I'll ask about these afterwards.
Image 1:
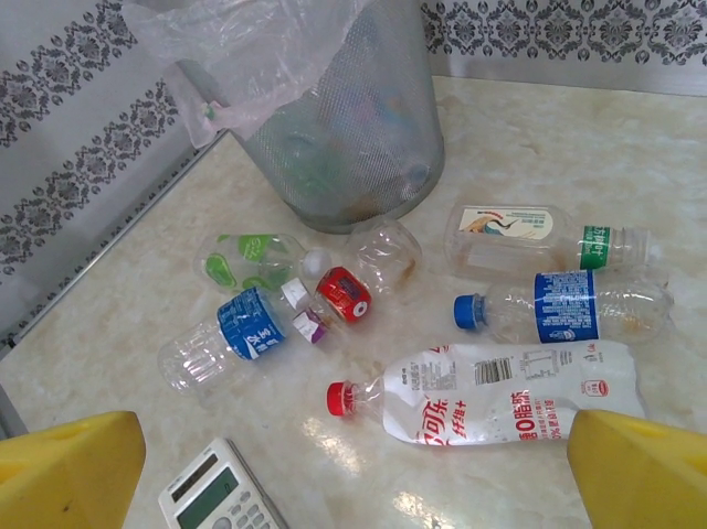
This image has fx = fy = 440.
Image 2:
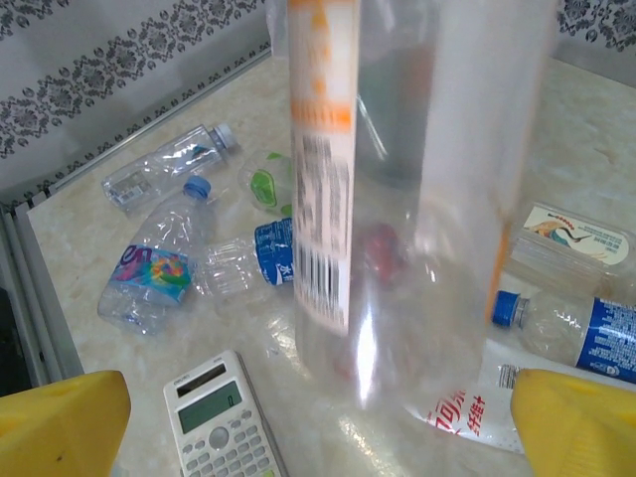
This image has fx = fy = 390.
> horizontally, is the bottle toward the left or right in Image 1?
right
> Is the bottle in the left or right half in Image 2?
left
